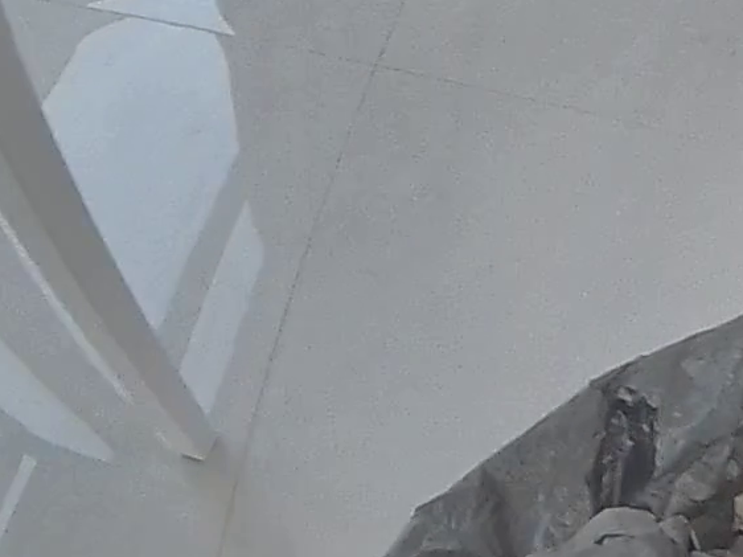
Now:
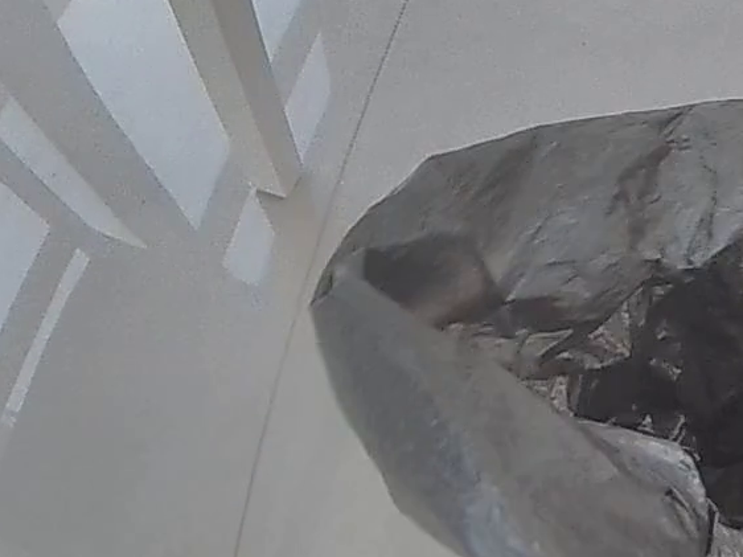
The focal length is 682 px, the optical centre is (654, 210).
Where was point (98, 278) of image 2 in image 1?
[58, 527]
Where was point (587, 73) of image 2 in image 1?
[454, 331]
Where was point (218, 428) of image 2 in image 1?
out of view
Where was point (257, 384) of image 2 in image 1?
out of view
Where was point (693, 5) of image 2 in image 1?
[549, 254]
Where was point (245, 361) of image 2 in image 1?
out of view
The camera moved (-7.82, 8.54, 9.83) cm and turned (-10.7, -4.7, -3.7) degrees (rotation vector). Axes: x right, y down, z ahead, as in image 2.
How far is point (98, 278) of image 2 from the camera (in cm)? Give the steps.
Match in image 1: (58, 527)
Lens distortion: too large to triangulate
Depth by eye ~ 33.1 cm
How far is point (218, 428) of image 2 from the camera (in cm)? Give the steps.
Match in image 1: out of view, so can't triangulate
Depth by eye ~ 32.3 cm
